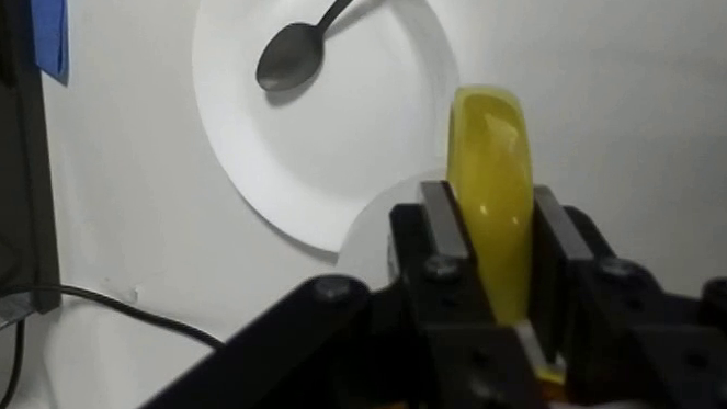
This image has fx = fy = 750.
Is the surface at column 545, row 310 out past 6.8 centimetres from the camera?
yes
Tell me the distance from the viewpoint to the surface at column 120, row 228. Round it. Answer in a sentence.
The camera is separated from the surface at column 120, row 228 by 59 centimetres.
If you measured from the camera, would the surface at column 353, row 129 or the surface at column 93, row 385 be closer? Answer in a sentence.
Checking the surface at column 353, row 129 against the surface at column 93, row 385, the one with less depth is the surface at column 353, row 129.
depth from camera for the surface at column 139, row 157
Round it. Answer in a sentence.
The surface at column 139, row 157 lies at roughly 55 centimetres from the camera.
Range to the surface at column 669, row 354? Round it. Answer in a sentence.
The distance from the camera to the surface at column 669, row 354 is 10 centimetres.
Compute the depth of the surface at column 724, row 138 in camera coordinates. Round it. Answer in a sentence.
From where the picture was taken, the surface at column 724, row 138 is about 33 centimetres away.
